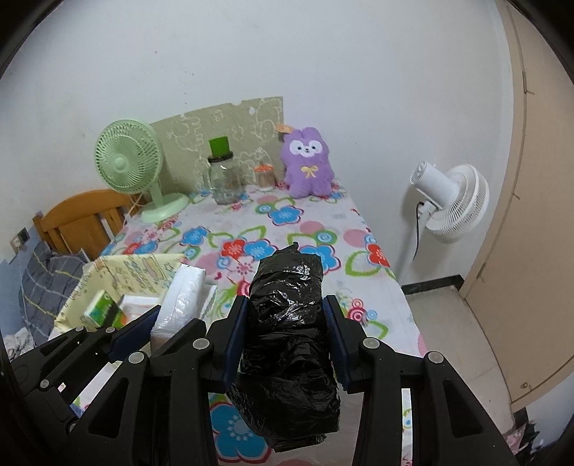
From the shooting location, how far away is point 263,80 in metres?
0.517

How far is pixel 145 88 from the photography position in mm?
475

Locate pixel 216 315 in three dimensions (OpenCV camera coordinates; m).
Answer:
(-0.102, 0.104, 0.305)

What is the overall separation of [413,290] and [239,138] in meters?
1.177

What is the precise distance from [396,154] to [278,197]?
1.493 ft

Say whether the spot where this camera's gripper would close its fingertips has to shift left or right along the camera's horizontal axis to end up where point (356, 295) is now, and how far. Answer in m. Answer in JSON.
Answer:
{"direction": "right", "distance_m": 0.105}

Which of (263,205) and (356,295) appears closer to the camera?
(356,295)

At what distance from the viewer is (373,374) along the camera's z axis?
0.060 metres

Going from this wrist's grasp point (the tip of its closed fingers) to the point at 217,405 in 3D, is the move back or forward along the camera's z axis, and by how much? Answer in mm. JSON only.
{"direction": "forward", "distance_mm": 68}

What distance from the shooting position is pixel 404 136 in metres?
0.616

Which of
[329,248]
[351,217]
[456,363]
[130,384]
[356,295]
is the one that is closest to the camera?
[130,384]

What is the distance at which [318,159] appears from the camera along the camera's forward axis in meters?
0.565

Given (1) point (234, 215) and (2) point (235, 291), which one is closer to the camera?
(2) point (235, 291)

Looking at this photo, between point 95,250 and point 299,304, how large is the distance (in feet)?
3.879

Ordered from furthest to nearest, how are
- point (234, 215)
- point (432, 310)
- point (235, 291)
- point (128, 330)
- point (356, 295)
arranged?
point (432, 310)
point (234, 215)
point (235, 291)
point (356, 295)
point (128, 330)

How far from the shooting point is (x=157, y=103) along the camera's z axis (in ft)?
1.705

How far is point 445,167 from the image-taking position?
672mm

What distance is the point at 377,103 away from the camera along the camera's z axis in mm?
555

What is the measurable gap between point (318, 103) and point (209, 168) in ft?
1.237

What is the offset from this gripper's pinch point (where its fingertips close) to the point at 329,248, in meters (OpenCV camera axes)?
(0.081, -0.031, 0.280)

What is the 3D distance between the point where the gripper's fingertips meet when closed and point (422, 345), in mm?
228

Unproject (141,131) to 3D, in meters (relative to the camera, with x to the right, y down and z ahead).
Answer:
(-0.348, -0.277, 0.397)

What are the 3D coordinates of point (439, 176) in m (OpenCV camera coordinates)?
(0.471, -0.212, 0.530)

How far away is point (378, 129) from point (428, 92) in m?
0.263

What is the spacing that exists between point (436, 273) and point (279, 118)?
113.4 centimetres

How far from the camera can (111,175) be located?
43.0 cm

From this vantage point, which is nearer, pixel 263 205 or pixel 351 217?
pixel 351 217
